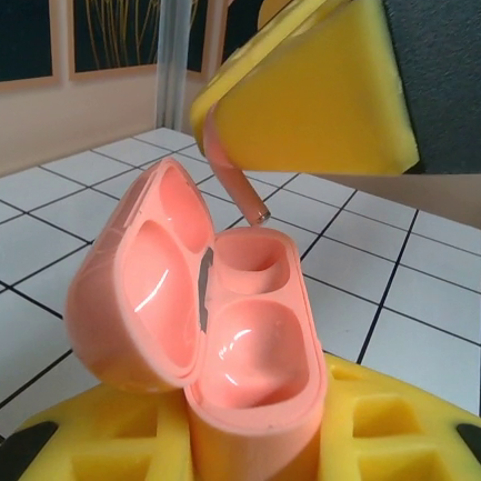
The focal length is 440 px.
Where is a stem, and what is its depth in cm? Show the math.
Location: (229, 176)
Opposite edges: (205, 120), (257, 225)
Size in pixels = √((257 - 205)² + (225 - 120)²) = 117 px
Actual size ≈ 2.6 cm
Depth = focal length × actual size / size in pixels = 440 × 2.6 / 117 = 9.8 cm
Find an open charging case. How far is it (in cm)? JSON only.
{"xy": [224, 349], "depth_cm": 7.1}
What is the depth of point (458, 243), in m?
0.605
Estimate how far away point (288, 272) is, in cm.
8.6
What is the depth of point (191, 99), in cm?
89.5
